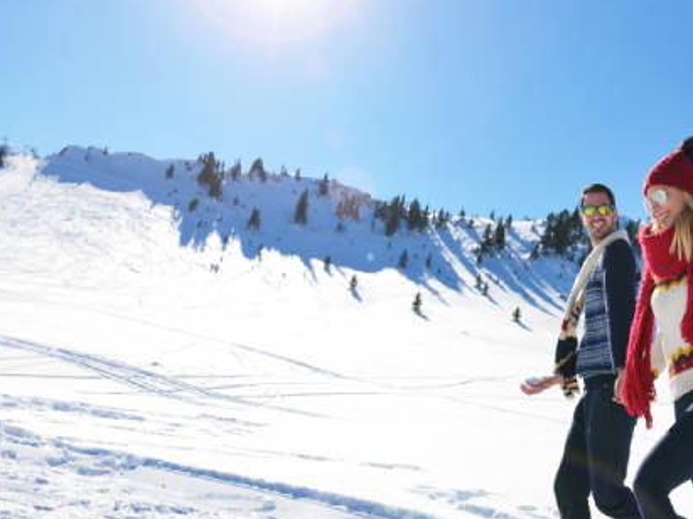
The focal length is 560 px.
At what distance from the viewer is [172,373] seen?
1039 centimetres

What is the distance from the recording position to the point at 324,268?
39.8 metres

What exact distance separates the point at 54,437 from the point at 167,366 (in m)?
6.56

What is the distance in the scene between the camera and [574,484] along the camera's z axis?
108 inches

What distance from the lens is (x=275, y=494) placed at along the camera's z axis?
372 cm

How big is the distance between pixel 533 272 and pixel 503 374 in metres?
40.8

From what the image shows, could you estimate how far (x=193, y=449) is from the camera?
15.9 ft

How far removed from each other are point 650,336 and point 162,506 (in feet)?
9.37

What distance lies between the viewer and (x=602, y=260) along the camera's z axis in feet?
9.35

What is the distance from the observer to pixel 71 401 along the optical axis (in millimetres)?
6442

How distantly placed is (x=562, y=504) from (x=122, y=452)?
323cm

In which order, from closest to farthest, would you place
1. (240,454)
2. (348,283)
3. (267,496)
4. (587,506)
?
(587,506) < (267,496) < (240,454) < (348,283)

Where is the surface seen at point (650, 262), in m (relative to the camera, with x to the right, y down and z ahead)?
(1.34, 0.02, 2.38)

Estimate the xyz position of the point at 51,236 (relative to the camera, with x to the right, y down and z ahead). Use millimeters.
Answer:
(-15785, -1101, 31473)

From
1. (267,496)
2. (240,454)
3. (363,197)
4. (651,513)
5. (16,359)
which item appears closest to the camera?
(651,513)

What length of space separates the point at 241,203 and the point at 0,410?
157 feet

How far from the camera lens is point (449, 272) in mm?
47990

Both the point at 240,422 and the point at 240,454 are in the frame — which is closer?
the point at 240,454

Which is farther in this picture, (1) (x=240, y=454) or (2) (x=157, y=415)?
(2) (x=157, y=415)

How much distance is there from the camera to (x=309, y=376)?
12282 mm

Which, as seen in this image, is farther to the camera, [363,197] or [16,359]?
[363,197]

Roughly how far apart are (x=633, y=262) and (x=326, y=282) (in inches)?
1322

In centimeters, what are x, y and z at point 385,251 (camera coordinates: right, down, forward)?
(360, -54, 4991)
